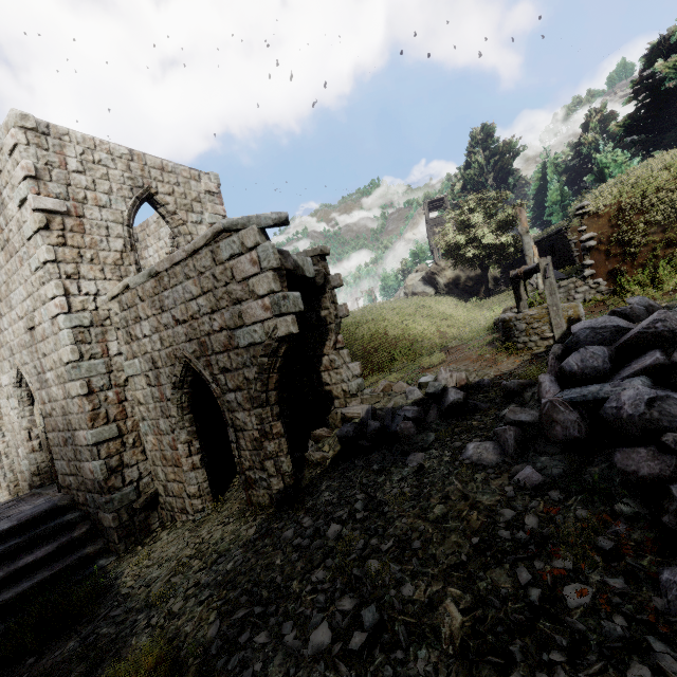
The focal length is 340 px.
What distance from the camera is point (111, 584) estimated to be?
263 inches

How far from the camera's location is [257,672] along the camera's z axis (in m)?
3.39

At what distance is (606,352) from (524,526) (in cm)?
287

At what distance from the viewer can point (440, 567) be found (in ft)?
12.0

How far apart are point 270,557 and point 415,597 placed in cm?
256

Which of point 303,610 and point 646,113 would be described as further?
point 646,113

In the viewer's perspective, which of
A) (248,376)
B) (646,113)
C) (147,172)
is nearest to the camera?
(248,376)

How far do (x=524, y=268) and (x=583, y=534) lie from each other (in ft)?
25.4

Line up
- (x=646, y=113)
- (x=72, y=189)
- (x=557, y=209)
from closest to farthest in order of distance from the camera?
1. (x=72, y=189)
2. (x=646, y=113)
3. (x=557, y=209)

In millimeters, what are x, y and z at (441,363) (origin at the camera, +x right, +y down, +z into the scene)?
(3454, 832, 11336)

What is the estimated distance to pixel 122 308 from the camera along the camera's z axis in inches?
347

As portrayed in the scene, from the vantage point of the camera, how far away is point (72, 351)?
818 centimetres

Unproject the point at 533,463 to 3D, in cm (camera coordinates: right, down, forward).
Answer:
(260, 167, 450)

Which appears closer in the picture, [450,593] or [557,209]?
[450,593]

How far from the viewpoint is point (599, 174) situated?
35719 mm

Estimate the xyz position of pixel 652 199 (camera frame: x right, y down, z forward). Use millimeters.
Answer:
(8752, -3881, 9445)

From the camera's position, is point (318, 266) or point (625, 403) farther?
point (318, 266)

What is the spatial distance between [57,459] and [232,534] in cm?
687

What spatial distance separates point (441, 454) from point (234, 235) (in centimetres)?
538

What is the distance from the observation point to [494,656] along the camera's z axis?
2662 millimetres

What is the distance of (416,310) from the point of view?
1748cm

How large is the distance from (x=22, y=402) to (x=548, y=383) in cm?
1465

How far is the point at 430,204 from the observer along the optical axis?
145 feet
